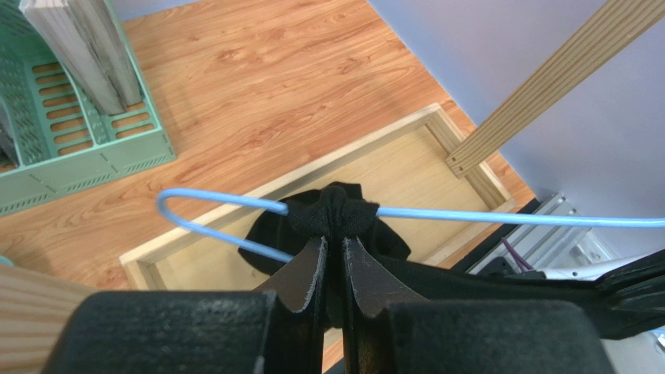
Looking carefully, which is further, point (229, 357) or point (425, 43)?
point (425, 43)

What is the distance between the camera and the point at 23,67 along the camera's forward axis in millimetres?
532

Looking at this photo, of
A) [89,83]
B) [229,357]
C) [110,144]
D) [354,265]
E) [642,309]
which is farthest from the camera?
[89,83]

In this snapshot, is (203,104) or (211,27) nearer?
(203,104)

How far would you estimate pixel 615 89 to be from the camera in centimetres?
50.2

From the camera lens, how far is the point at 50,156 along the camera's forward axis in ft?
1.635

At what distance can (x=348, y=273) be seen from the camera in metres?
0.093

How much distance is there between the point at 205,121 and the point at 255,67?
150 mm

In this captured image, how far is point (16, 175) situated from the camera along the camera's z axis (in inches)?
16.01

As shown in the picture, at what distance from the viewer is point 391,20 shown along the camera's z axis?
2.521 ft

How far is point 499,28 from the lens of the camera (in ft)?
1.925

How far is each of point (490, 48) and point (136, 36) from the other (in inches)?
25.69

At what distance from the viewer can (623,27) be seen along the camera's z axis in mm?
329

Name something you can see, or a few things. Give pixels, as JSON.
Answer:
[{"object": "hanger", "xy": [507, 217]}]

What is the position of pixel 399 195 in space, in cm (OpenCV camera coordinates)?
(11.0, 0.9, 59.1)

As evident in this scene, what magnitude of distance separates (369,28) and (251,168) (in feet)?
1.403

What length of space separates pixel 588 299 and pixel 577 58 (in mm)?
307

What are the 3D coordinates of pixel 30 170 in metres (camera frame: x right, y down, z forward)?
(-0.378, -0.024, 0.410)
